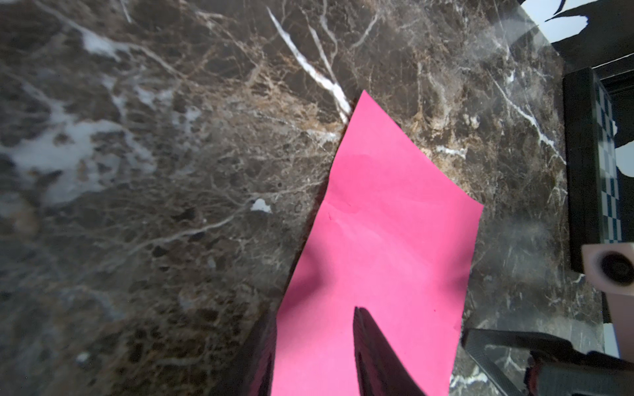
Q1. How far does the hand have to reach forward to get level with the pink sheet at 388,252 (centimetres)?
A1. About 4 centimetres.

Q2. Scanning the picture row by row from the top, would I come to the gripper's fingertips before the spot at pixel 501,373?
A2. Yes.

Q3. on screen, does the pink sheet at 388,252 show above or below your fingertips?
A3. Above.

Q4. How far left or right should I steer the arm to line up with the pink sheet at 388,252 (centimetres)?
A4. 5 centimetres right.

